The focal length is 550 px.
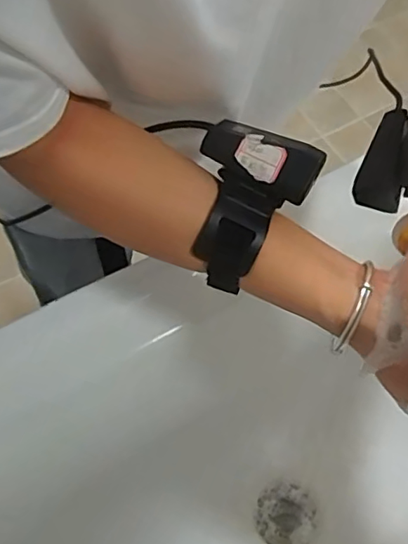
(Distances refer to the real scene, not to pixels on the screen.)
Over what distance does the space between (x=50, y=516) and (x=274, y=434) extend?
0.737 ft

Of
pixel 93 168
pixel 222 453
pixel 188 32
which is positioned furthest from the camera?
pixel 222 453

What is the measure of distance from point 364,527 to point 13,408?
352 mm

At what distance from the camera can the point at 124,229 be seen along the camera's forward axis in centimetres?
32.3

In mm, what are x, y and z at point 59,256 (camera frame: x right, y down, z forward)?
(-166, -19, 628)

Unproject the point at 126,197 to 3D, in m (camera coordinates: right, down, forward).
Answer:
(-0.046, -0.044, 0.319)

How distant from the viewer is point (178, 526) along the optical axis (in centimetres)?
51.2

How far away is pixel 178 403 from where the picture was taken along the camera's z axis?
1.707 ft

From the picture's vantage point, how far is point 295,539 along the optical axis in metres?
0.55

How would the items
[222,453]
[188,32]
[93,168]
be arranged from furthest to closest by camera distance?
[222,453] → [93,168] → [188,32]

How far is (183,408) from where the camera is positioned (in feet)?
1.72

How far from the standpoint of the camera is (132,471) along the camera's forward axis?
0.50m

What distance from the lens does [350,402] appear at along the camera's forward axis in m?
0.59

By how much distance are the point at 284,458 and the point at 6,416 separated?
27.7cm

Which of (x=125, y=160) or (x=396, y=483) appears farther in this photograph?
(x=396, y=483)

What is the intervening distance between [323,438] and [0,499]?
317 mm

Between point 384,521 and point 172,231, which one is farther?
point 384,521

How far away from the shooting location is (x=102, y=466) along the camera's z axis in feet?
1.60

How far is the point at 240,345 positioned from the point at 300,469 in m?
0.15

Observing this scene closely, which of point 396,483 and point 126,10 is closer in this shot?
point 126,10

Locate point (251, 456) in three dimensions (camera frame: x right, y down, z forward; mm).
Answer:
(47, 181, 555)

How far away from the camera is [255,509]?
55.7cm

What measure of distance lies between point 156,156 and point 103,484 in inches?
12.03
